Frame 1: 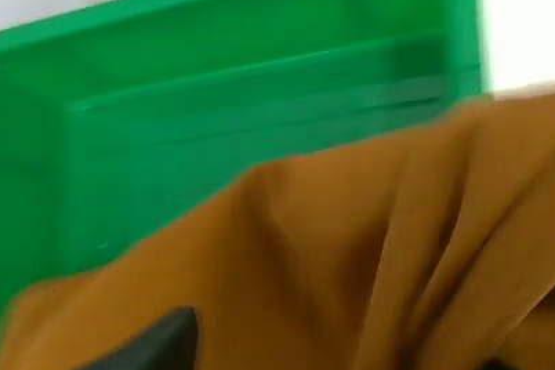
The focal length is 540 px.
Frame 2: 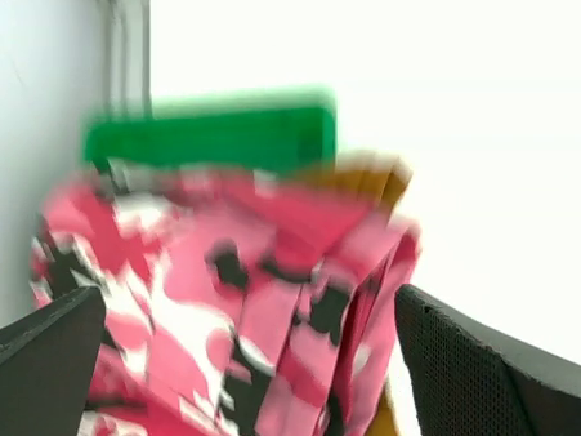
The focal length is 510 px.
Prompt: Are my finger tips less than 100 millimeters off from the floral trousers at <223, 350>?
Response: No.

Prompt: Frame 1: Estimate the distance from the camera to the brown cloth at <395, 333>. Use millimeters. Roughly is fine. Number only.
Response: 113

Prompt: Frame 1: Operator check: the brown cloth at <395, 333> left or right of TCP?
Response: right

